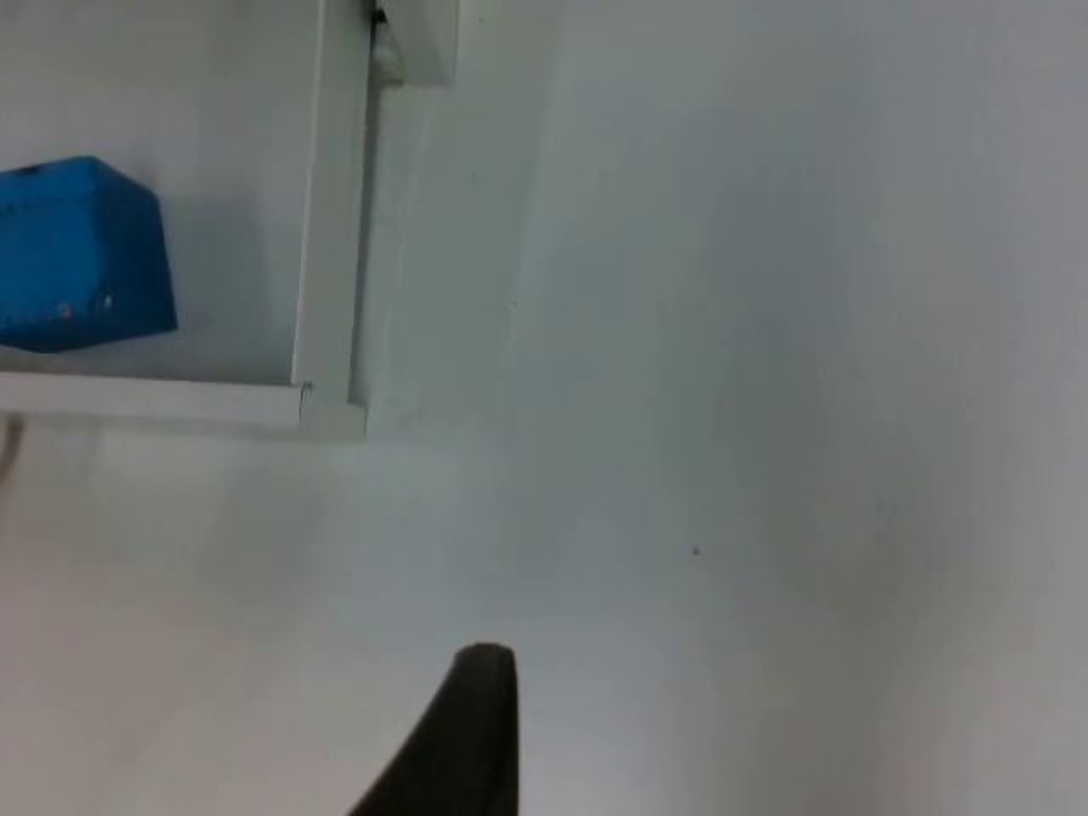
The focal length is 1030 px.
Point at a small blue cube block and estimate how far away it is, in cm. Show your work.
Pixel: (85, 267)
Endpoints: (64, 159), (90, 343)
Apparent size = √((90 − 64)² + (343 − 159)²) = 186 px
Physical size ≈ 6.1 cm
Distance from the camera = focal length × physical size ÷ apparent size = 1030 × 6.1 ÷ 186 = 33.8 cm
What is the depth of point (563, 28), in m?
0.405
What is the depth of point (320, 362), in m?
0.329
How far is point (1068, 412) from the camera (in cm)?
36.0
